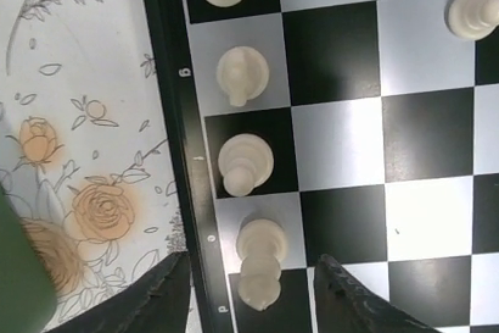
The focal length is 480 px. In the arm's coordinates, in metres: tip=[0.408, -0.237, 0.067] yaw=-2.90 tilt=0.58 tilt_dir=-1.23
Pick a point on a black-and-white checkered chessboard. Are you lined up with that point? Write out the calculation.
Black-and-white checkered chessboard: pixel (409, 133)
Going straight down, the gripper lands at: (253, 243)
Error right in the picture: about 0.053 m
Error up in the picture: about 0.037 m
Picture right, in the arm's axes = (cos(yaw), sin(yaw)) = (cos(-2.90), sin(-2.90)) = (-0.971, -0.239)
Picture up, in the arm's axes = (-sin(yaw), cos(yaw)) = (0.239, -0.971)
Move = error right * picture right + error up * picture up = 0.053 * (-0.971, -0.239) + 0.037 * (0.239, -0.971) = (-0.043, -0.049) m
Target = tip + move = (0.408, -0.237) + (-0.043, -0.049) = (0.365, -0.286) m
Length of the move = sqrt((-0.043)^2 + (-0.049)^2) = 0.065 m
Lined up (within 0.02 m)? 0.065 >= 0.02, so no
